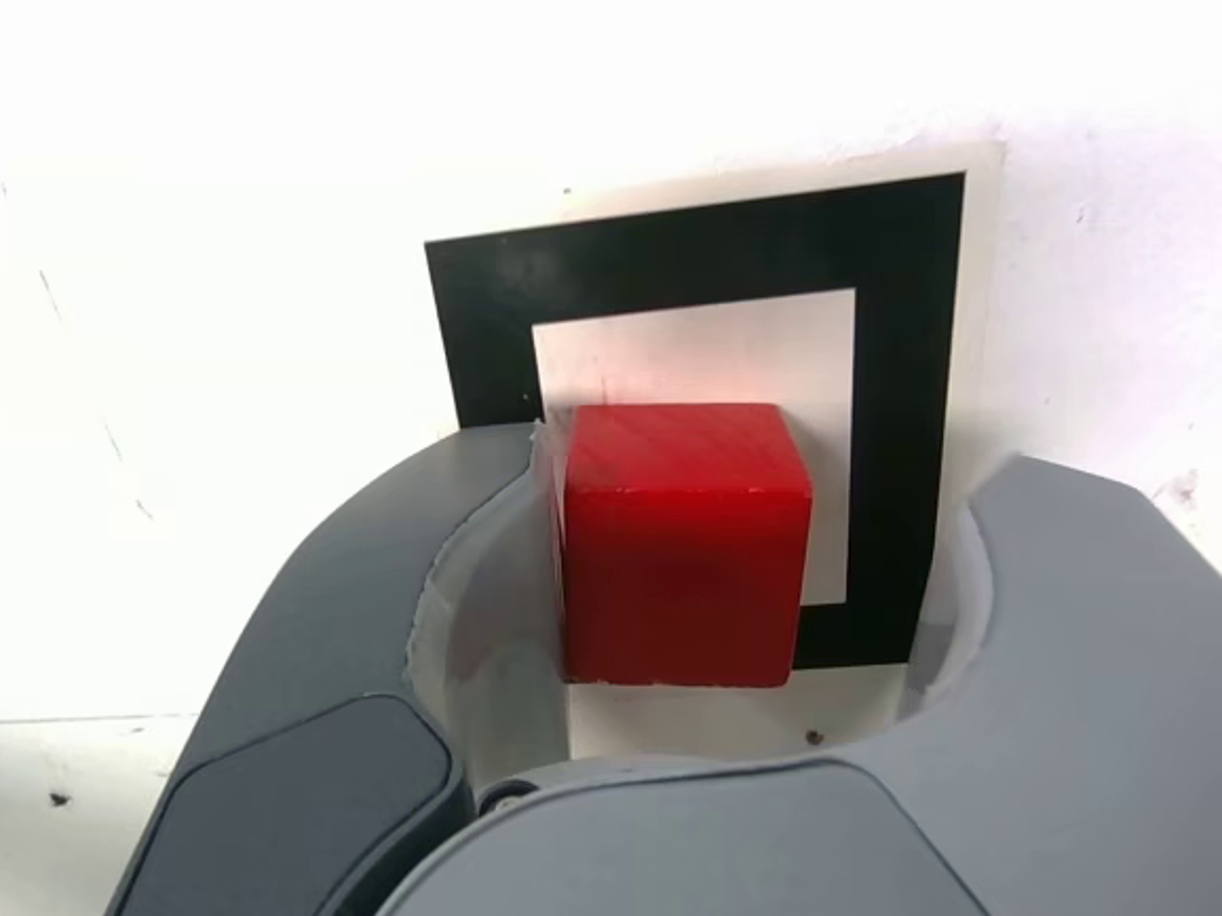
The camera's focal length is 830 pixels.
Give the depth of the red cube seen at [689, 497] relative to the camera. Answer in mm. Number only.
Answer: 128
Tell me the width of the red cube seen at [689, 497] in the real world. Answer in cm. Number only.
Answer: 3.8
